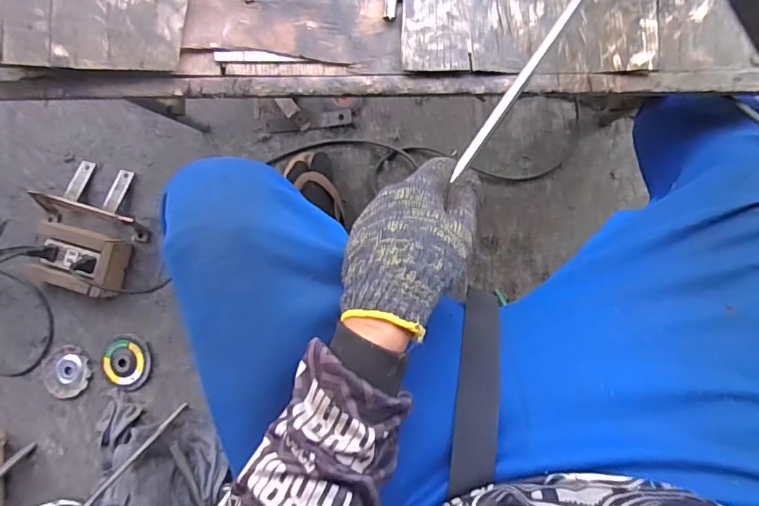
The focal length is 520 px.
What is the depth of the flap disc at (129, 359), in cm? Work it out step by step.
Opposite edges: (126, 334), (126, 391)
True span ~ 9.7 cm
Span in the image = 391 - 334 = 57 px
Distance = focal length * true span / span in the image = 520 * 9.7 / 57 = 88.5 cm
